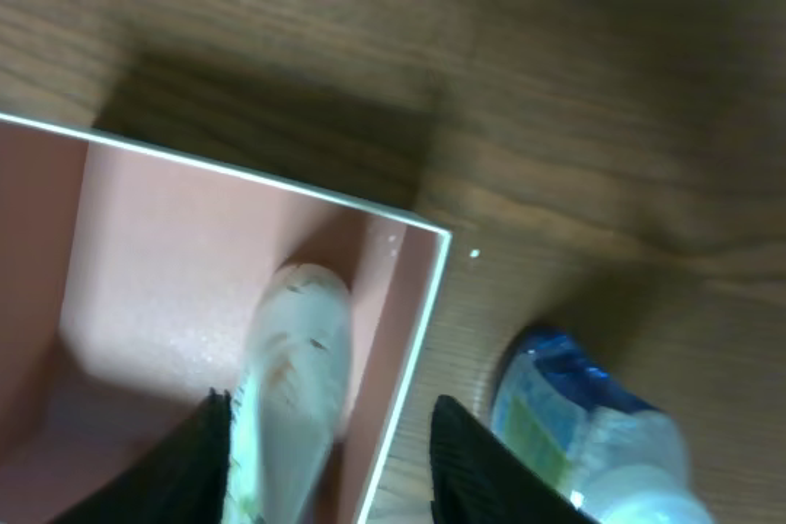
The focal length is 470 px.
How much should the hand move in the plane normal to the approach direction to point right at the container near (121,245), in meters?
0.123 meters left / 0.036 meters down
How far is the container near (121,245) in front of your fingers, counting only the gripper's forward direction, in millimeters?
182 millimeters
